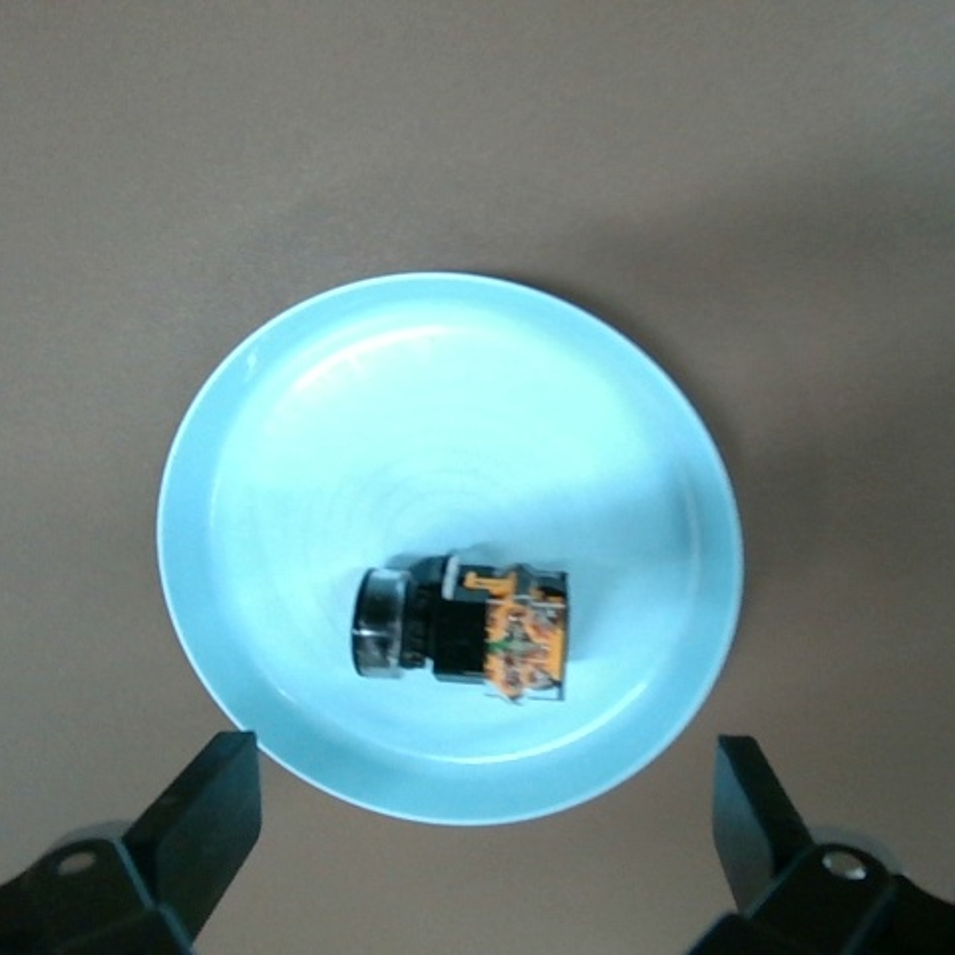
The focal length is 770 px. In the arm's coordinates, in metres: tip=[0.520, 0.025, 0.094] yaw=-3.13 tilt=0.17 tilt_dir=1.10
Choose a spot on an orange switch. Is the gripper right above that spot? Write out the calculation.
Orange switch: pixel (470, 627)
Going straight down, the gripper lands at: (519, 635)
Error right in the image ~ -0.015 m
Error up in the image ~ 0.003 m
Image right, in the arm's axes = (cos(yaw), sin(yaw)) = (cos(-3.13), sin(-3.13)) = (-1.000, -0.012)
Image up, in the arm's axes = (-sin(yaw), cos(yaw)) = (0.012, -1.000)
Move = error right * image right + error up * image up = -0.015 * (-1.000, -0.012) + 0.003 * (0.012, -1.000) = (0.015, -0.003) m
Goal = tip + move = (0.520, 0.025) + (0.015, -0.003) = (0.535, 0.022) m
Distance to move = sqrt(0.015**2 + (-0.003)**2) = 0.015 m
Lined up (within 0.02 m)? 0.015 < 0.02, so yes
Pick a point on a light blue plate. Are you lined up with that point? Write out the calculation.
Light blue plate: pixel (448, 396)
Going straight down, the gripper lands at: (519, 635)
Error right in the image ~ -0.022 m
Error up in the image ~ 0.070 m
Image right, in the arm's axes = (cos(yaw), sin(yaw)) = (cos(-3.13), sin(-3.13)) = (-1.000, -0.012)
Image up, in the arm's axes = (-sin(yaw), cos(yaw)) = (0.012, -1.000)
Move = error right * image right + error up * image up = -0.022 * (-1.000, -0.012) + 0.070 * (0.012, -1.000) = (0.023, -0.070) m
Goal = tip + move = (0.520, 0.025) + (0.023, -0.070) = (0.543, -0.045) m
Distance to move = sqrt(0.023**2 + (-0.070)**2) = 0.074 m
Lined up (within 0.02 m)? 0.074 >= 0.02, so no
